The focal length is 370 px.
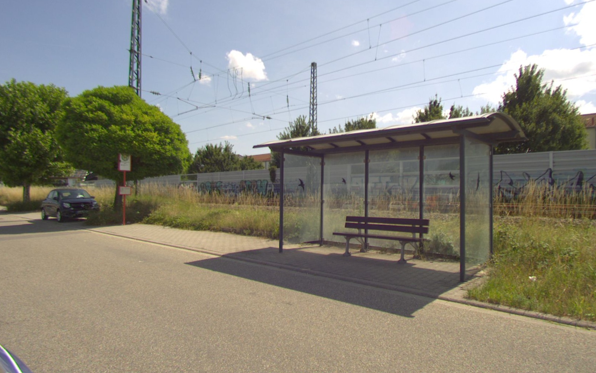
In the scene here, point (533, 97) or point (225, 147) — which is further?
point (225, 147)

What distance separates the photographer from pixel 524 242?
634cm

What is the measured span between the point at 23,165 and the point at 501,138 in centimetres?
3090

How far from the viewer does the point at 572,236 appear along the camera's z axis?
5.96 meters

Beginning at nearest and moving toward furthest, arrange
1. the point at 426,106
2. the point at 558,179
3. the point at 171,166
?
1. the point at 171,166
2. the point at 558,179
3. the point at 426,106

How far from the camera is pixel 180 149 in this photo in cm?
1747

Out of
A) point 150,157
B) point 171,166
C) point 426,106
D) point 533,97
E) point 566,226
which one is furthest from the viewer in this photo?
point 426,106

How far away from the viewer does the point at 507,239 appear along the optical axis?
692 cm

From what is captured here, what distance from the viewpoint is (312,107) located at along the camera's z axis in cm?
3350

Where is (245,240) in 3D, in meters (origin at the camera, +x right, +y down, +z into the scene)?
(-1.46, 1.48, 10.61)

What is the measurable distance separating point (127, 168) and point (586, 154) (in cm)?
2362

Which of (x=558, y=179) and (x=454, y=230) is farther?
(x=558, y=179)

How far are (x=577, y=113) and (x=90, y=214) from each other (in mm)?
28832

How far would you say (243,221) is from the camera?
1214 centimetres

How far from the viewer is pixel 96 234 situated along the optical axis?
13.4 meters

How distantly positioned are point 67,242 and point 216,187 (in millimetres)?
35377

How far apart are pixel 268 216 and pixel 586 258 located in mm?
8436

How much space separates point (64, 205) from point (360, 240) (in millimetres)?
15245

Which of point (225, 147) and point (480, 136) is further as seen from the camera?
point (225, 147)

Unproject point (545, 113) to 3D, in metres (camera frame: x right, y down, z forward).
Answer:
(16.13, -4.59, 23.67)

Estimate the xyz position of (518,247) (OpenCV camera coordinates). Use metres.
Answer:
(3.62, 0.98, 6.01)

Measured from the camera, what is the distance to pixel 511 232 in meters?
7.00

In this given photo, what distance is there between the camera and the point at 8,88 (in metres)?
27.6
